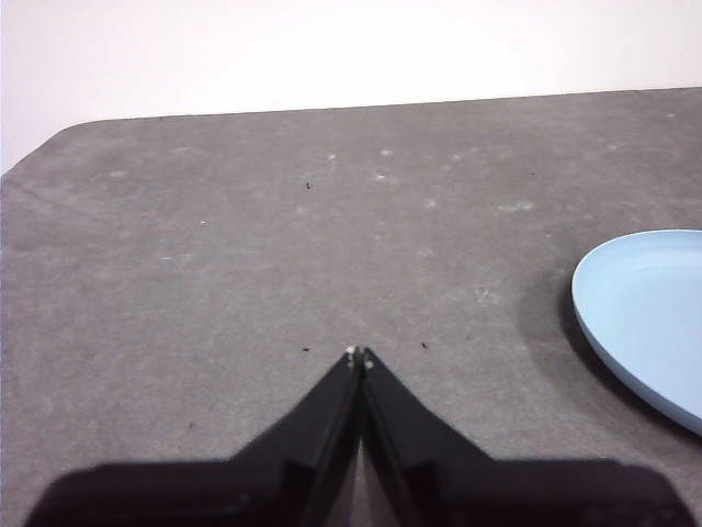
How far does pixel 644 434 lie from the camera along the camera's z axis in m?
0.248

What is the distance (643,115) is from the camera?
2.189 feet

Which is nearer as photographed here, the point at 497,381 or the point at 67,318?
the point at 497,381

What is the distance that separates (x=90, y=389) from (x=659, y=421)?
1.000ft

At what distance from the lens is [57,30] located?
2.158 ft

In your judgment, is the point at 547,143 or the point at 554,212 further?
the point at 547,143

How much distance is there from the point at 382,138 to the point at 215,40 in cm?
27.6

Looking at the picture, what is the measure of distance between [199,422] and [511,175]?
0.396m

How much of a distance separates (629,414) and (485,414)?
7.4cm

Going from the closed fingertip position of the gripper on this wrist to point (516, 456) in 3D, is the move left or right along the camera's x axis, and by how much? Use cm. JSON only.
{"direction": "right", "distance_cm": 7.5}

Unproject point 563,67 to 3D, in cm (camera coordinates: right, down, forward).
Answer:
(30.3, -29.3, 74.7)

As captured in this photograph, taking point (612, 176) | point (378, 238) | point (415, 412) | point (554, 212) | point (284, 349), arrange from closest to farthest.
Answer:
point (415, 412) → point (284, 349) → point (378, 238) → point (554, 212) → point (612, 176)

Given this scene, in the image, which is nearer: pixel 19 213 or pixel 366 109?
pixel 19 213

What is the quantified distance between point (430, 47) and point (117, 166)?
0.449m

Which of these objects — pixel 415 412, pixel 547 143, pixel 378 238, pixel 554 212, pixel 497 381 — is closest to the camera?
pixel 415 412

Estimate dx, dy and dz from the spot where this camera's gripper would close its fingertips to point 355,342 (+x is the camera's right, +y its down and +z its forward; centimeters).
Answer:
(-0.2, 2.2, 17.7)

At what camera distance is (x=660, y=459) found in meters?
0.235

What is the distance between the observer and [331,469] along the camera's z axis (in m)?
0.086

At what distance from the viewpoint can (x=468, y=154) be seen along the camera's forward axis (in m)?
0.573

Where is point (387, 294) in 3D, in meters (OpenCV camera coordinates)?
(0.020, 0.022, 0.351)

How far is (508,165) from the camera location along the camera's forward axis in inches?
21.36

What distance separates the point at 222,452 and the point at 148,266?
196 millimetres

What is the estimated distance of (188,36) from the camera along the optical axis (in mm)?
678

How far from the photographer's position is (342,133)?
64.4 centimetres

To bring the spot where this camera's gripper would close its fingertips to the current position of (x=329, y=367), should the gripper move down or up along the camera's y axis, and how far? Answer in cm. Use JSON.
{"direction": "down", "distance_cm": 3.3}

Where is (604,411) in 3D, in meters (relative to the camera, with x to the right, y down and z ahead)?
(0.128, 0.076, 0.261)

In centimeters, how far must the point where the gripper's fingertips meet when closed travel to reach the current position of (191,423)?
16.4
